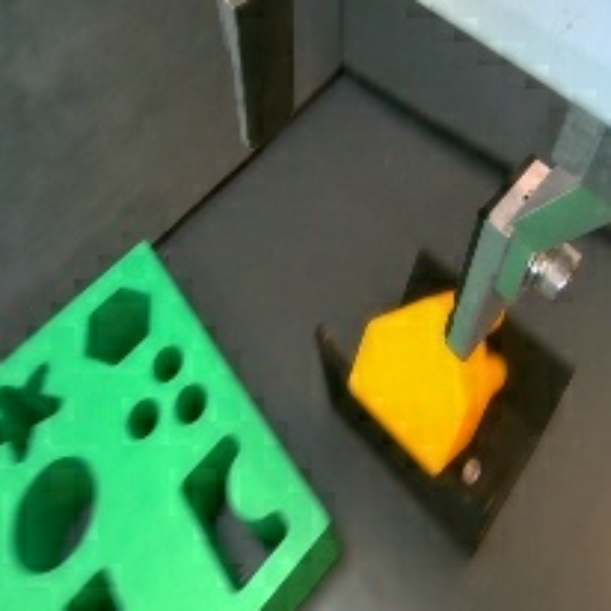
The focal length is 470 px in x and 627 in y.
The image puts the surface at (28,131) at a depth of 39.3 centimetres.
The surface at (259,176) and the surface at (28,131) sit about 19.8 centimetres from each other.
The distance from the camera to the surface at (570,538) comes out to 26.9 centimetres.
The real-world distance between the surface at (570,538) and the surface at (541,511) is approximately 1.9 centimetres.
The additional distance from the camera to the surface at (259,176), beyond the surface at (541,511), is 18.2 centimetres.
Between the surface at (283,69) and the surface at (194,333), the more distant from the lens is the surface at (194,333).
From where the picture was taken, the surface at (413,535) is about 28.8 centimetres away.
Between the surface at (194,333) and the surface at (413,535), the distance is 17.6 centimetres.
